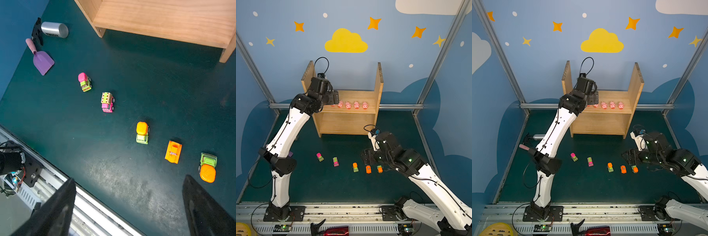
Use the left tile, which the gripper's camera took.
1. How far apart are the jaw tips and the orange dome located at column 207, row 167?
242 mm
